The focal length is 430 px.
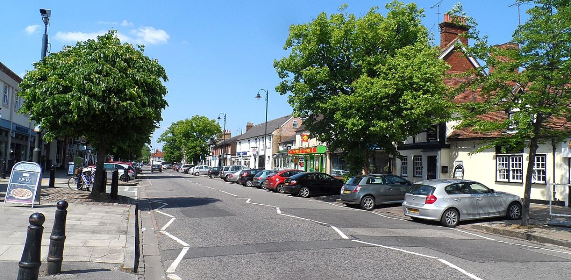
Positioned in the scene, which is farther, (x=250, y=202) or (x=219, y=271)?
(x=250, y=202)

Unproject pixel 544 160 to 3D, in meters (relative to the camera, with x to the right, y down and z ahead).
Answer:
(11.51, 0.92, 18.94)

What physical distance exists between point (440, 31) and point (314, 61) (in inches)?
507

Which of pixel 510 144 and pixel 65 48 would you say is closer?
pixel 510 144

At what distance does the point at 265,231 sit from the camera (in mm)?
10180

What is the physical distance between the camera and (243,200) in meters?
18.6

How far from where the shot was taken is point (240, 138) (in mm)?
72125

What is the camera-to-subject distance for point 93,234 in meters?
8.77

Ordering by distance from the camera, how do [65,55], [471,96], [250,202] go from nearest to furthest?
[65,55], [250,202], [471,96]

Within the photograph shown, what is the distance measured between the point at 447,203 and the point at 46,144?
123ft

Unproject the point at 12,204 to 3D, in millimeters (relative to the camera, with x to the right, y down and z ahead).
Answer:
(-7887, 1874, 12320)

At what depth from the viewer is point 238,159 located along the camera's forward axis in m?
74.6

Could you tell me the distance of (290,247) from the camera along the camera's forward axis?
8.35m

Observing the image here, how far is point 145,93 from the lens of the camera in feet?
45.2

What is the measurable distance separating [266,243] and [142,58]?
859cm

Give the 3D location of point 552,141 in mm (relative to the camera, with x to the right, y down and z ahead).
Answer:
(7906, 46, 12617)

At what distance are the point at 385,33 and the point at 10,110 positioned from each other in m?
26.1

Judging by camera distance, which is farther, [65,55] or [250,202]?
[250,202]

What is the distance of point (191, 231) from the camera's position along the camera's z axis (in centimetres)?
1010

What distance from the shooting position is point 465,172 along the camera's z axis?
2259cm

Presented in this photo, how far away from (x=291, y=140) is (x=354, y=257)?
4393 centimetres

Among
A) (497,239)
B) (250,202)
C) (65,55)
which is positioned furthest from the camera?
(250,202)

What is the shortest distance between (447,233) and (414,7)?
13.5 meters
